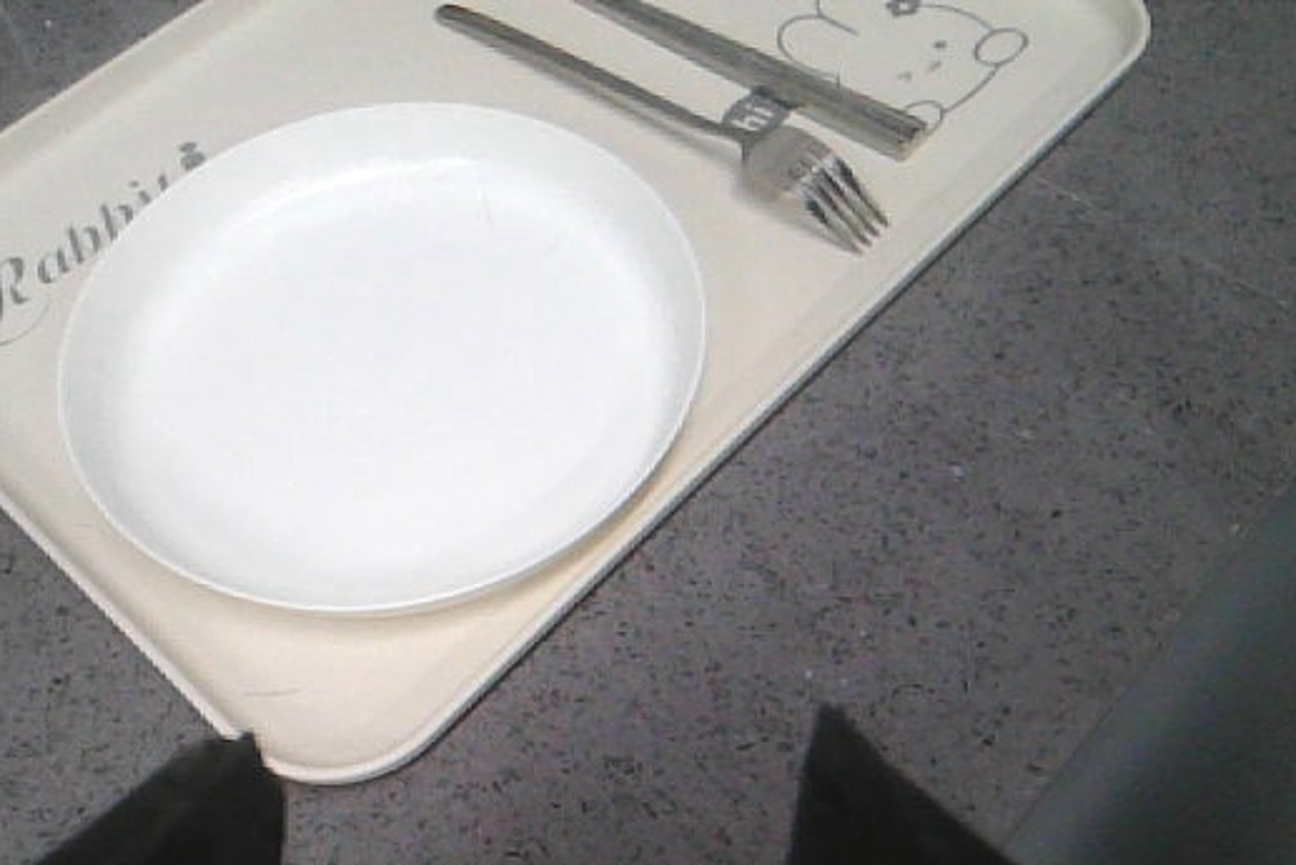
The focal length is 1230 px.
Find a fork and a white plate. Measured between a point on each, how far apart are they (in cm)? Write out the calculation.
Fork: pixel (793, 164), depth ≈ 37.3 cm
White plate: pixel (379, 362), depth ≈ 36.4 cm
Offset in the image plane ≈ 13.8 cm
Depth offset = 37.3 - 36.4 = 0.9 cm
Straight-line distance = √(offset in the image plane² + depth offset²) = √(13.8² + 0.9²) = 13.8 cm
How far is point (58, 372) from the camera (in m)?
0.348
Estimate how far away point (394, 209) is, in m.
0.395
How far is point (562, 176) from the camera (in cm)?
38.3
